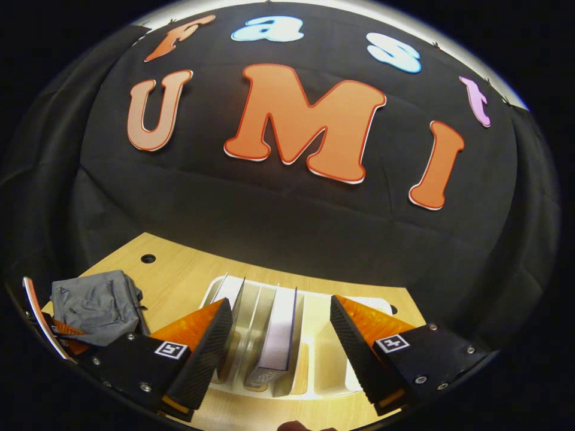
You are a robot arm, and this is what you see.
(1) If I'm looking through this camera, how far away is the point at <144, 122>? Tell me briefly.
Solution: Looks like 42.1 centimetres.
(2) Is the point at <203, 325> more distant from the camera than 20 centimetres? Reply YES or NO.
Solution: NO
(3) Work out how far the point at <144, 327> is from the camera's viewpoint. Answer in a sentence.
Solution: I'd say 26.6 centimetres.
